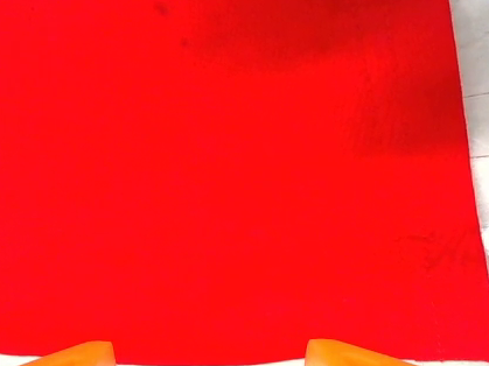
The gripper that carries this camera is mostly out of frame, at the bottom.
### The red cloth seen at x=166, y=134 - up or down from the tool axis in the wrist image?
Go up to aim at the red cloth.

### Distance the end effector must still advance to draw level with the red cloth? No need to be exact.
About 3 in along the axis.

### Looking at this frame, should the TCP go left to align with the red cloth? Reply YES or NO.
YES

